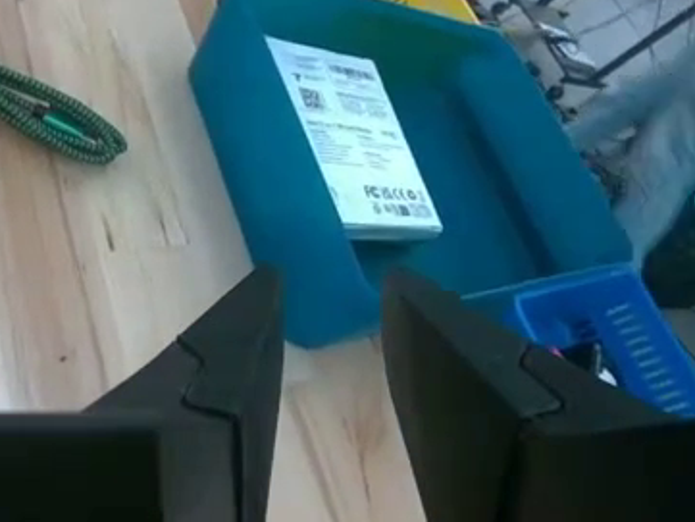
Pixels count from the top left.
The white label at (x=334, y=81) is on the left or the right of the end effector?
Right.
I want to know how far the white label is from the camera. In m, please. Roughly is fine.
Approx. 0.35 metres.
